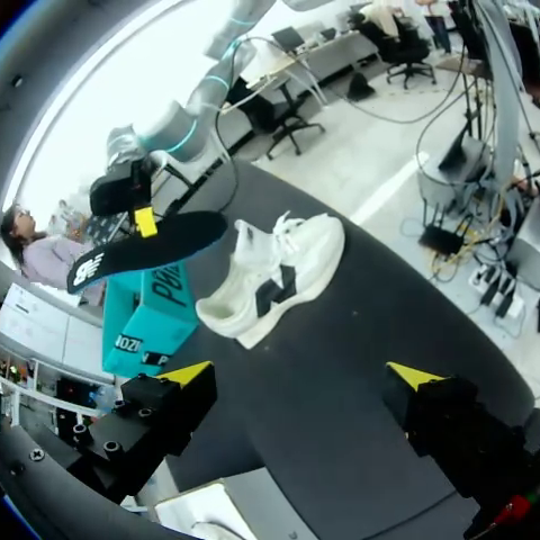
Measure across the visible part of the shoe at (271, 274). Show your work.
Actual span ≈ 24.4 cm
Edges: (239, 341), (299, 219)
Span in the image = √((299 − 239)² + (341 − 219)²) = 136 px
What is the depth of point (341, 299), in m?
0.379
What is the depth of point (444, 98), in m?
1.547
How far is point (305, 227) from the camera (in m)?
0.397
